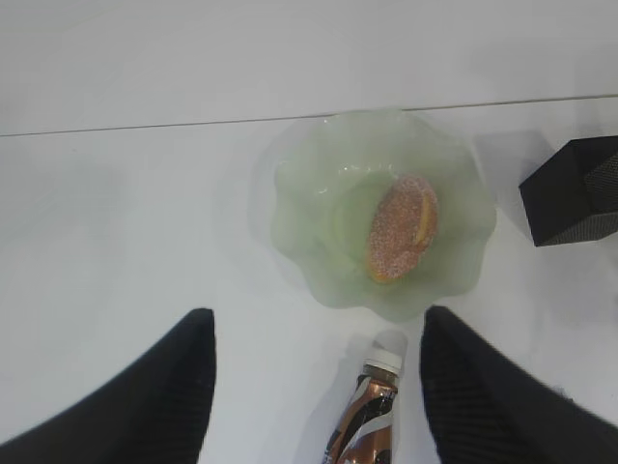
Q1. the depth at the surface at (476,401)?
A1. 8.5 cm

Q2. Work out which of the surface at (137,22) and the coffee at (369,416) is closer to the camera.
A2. the coffee at (369,416)

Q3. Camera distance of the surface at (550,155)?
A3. 54.6 cm

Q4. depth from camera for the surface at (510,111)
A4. 56.3 cm

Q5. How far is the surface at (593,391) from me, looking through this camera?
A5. 46.4 cm

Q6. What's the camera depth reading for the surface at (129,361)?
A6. 46.6 cm

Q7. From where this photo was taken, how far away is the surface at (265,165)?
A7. 53.4 cm

